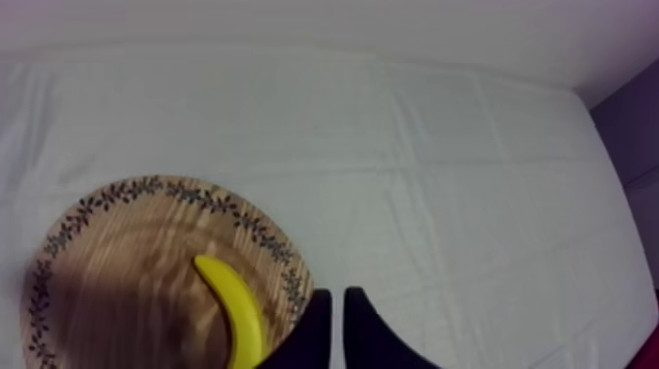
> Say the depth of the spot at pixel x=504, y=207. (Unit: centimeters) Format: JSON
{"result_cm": 58.0}
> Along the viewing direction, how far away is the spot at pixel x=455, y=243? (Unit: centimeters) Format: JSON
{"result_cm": 51.6}
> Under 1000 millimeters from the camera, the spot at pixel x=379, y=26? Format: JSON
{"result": true}
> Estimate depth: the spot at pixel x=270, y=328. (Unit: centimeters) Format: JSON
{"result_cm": 38.9}
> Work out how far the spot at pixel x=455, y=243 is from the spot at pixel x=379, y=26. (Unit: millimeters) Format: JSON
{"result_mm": 340}
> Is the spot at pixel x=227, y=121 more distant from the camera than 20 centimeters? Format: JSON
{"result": true}
